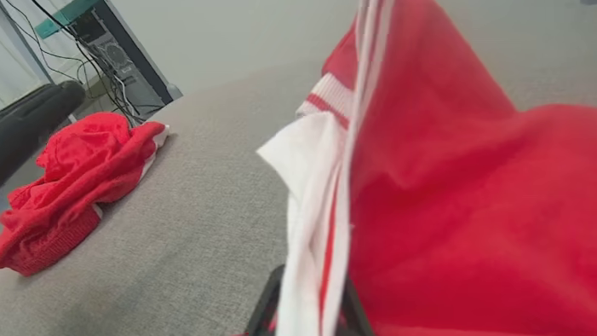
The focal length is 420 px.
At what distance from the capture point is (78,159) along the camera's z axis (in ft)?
1.362

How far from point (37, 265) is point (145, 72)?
1.429 metres

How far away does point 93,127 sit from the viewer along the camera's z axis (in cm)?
49.8

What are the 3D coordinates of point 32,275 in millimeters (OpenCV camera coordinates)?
(-236, 95, 361)

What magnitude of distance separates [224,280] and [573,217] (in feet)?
0.540

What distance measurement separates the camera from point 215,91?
0.544 metres

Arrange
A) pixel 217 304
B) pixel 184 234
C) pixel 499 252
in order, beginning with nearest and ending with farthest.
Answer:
pixel 499 252 → pixel 217 304 → pixel 184 234

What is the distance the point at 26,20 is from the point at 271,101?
1602mm

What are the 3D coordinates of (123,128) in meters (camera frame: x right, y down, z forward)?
(-0.198, -0.044, 0.491)

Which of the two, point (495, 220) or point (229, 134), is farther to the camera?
point (229, 134)

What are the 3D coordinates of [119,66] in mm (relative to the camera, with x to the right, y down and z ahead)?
(-680, -380, 1682)

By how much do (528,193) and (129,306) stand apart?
0.744 feet

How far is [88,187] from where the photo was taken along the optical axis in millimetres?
361

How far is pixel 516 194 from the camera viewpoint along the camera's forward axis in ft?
0.511

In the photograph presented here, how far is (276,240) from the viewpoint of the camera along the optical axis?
0.746ft

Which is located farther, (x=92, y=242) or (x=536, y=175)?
(x=92, y=242)

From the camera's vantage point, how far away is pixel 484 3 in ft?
2.046

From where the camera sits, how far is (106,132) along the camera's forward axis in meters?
0.485

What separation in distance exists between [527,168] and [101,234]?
32.0cm

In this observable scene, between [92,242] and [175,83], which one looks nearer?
[92,242]

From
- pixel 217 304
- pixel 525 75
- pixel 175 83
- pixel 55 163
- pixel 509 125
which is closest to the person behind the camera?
pixel 509 125

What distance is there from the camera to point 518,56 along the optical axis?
0.273m

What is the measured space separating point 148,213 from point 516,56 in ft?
0.928
